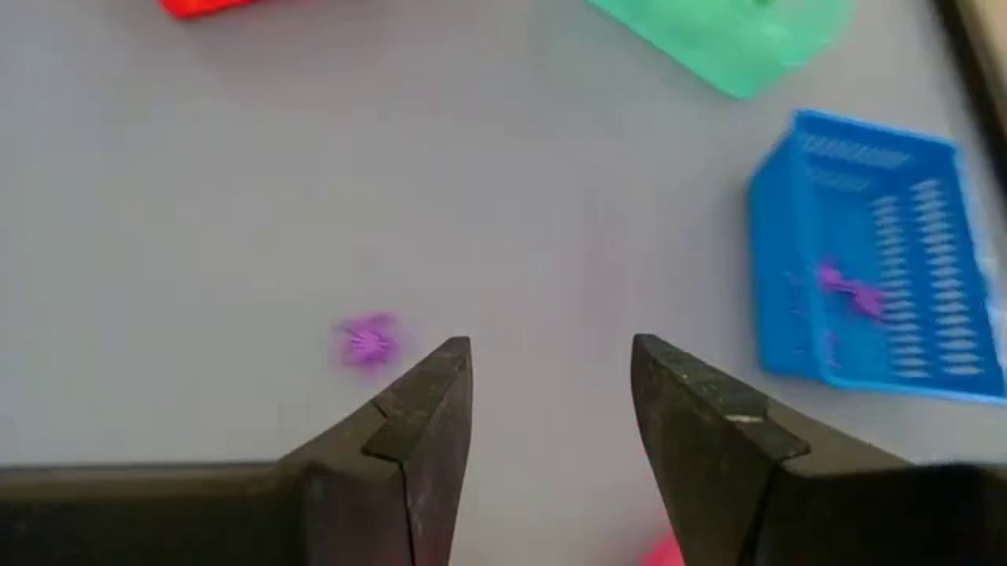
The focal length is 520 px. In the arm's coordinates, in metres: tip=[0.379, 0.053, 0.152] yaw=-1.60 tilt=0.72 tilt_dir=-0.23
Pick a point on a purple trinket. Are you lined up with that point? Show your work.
Purple trinket: pixel (367, 340)
Where the gripper would land if lowered straight down: (472, 424)
Error right in the image ~ -0.053 m
Error up in the image ~ 0.038 m
Image right, in the arm's axes = (cos(yaw), sin(yaw)) = (cos(-1.60), sin(-1.60)) = (-0.029, -1.000)
Image up, in the arm's axes = (-sin(yaw), cos(yaw)) = (1.000, -0.029)
Move = error right * image right + error up * image up = -0.053 * (-0.029, -1.000) + 0.038 * (1.000, -0.029) = (0.040, 0.052) m
Goal = tip + move = (0.379, 0.053) + (0.040, 0.052) = (0.419, 0.105) m
Length of the move = sqrt(0.040**2 + 0.052**2) = 0.066 m
Lined up (within 0.02 m)? 0.066 >= 0.02, so no
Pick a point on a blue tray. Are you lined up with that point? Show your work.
Blue tray: pixel (881, 269)
Where the gripper would land if lowered straight down: (472, 424)
Error right in the image ~ 0.256 m
Error up in the image ~ 0.098 m
Image right, in the arm's axes = (cos(yaw), sin(yaw)) = (cos(-1.60), sin(-1.60)) = (-0.029, -1.000)
Image up, in the arm's axes = (-sin(yaw), cos(yaw)) = (1.000, -0.029)
Move = error right * image right + error up * image up = 0.256 * (-0.029, -1.000) + 0.098 * (1.000, -0.029) = (0.091, -0.259) m
Goal = tip + move = (0.379, 0.053) + (0.091, -0.259) = (0.470, -0.206) m
Length of the move = sqrt(0.091**2 + (-0.259)**2) = 0.275 m
Lined up (within 0.02 m)? 0.275 >= 0.02, so no
